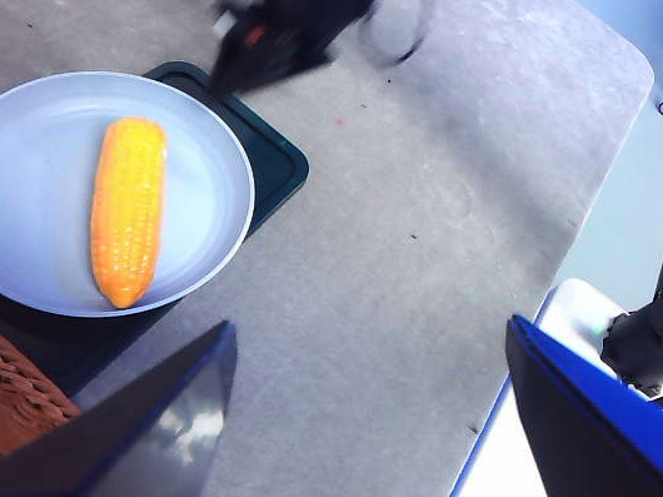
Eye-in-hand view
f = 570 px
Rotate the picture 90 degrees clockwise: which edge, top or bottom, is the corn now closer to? top
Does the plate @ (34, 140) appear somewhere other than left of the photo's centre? no
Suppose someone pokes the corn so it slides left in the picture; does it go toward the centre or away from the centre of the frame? away from the centre
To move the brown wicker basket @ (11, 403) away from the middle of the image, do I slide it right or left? left
